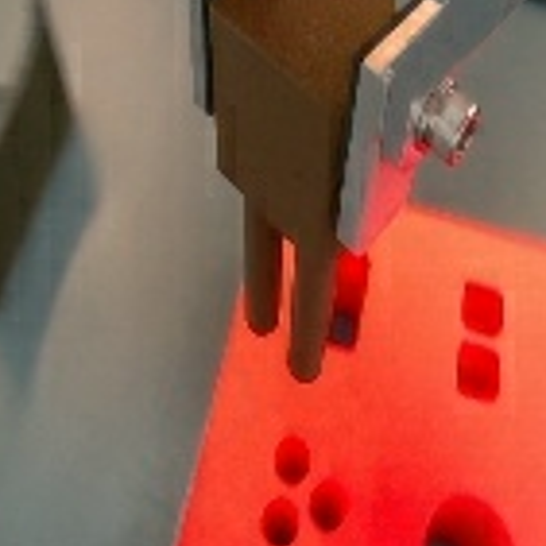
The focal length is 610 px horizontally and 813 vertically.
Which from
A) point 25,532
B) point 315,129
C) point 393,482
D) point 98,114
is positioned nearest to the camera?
point 315,129

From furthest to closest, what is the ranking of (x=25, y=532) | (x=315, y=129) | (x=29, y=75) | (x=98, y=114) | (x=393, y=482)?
(x=98, y=114) > (x=29, y=75) > (x=25, y=532) > (x=393, y=482) > (x=315, y=129)

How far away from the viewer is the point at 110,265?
0.350 meters

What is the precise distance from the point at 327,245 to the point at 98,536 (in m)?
0.205

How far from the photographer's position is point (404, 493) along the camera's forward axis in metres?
0.251

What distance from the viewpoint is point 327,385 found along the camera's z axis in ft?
0.883

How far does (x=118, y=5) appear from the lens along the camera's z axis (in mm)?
434

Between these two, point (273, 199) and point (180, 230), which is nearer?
point (273, 199)

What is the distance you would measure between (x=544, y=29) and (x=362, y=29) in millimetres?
358

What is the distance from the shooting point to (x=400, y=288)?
28.9cm

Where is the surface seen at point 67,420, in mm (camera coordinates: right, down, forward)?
(-107, 57, 313)

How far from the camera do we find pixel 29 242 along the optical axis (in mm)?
355

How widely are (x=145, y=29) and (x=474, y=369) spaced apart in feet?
0.927

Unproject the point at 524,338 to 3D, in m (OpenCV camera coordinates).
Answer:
(0.115, 0.023, 0.280)

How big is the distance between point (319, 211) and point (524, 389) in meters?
0.178

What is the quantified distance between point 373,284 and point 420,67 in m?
0.188

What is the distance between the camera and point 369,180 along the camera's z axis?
11.8cm

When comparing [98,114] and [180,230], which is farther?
[98,114]

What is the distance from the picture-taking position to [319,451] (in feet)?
0.844

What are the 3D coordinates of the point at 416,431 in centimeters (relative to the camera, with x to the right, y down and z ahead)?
(6.1, 5.1, 26.2)

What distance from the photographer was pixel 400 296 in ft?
0.944

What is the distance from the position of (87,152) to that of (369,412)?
22.3cm

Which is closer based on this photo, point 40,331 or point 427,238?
point 427,238
